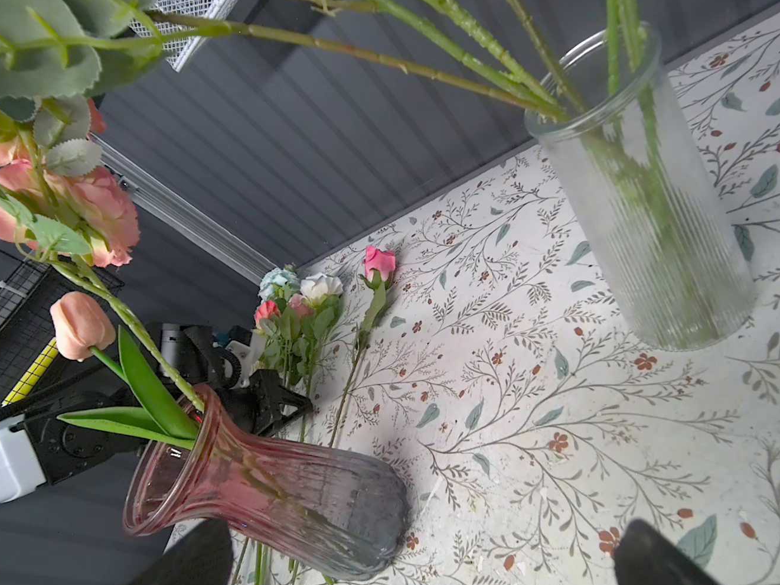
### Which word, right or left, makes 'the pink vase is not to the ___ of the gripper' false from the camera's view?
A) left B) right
A)

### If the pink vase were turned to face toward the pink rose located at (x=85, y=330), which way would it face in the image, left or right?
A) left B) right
A)

